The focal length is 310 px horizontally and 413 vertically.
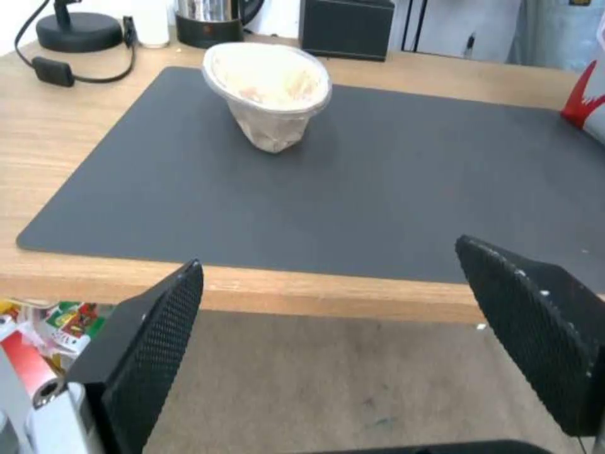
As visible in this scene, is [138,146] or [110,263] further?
[138,146]

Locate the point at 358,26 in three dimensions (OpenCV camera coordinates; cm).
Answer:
(12.5, -33.8, 67.3)

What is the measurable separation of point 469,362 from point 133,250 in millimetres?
1269

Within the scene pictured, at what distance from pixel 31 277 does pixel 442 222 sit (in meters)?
0.368

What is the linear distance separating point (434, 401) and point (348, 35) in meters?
0.917

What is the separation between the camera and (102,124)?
39.5cm

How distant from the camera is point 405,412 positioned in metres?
1.004

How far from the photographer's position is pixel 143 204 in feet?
0.967

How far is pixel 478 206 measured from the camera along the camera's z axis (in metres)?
0.351

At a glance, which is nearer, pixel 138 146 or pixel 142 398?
pixel 142 398

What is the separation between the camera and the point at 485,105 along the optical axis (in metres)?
0.567

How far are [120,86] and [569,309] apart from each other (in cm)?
56.8

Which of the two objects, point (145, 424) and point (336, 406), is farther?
point (336, 406)

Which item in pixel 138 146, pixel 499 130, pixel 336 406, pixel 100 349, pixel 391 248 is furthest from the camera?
pixel 336 406

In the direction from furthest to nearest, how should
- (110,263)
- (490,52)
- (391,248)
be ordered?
(490,52) > (391,248) > (110,263)

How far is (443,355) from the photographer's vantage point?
117.7 cm

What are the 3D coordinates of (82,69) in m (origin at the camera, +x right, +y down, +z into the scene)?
(-0.374, -0.205, 0.513)

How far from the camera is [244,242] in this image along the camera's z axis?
27.5 centimetres

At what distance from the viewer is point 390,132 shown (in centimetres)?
46.0

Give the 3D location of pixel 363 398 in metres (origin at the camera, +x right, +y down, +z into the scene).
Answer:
(0.202, 0.417, 1.012)

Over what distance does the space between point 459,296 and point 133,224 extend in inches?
11.45

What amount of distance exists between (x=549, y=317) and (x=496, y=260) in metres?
0.021

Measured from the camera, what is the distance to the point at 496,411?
1.059 metres
